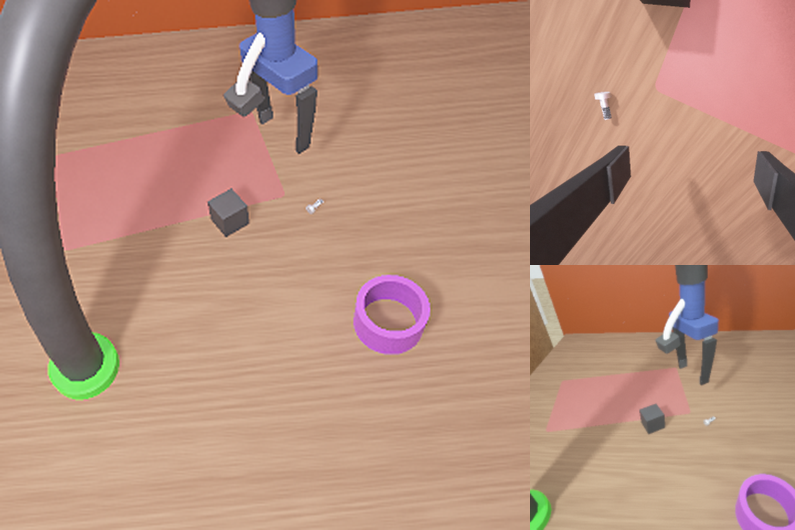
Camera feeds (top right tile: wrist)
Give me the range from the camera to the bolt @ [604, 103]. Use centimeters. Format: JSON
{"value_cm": 18.1}
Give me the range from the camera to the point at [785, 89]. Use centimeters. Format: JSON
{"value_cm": 13.7}
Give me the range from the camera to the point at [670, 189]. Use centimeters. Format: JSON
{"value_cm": 21.9}
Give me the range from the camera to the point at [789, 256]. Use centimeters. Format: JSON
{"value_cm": 21.8}
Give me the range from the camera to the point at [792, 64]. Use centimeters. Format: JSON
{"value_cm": 12.6}
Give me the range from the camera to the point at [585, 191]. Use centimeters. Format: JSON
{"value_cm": 8.3}
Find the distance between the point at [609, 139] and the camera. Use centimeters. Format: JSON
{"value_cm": 21.0}
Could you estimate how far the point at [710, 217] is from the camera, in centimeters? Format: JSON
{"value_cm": 22.2}
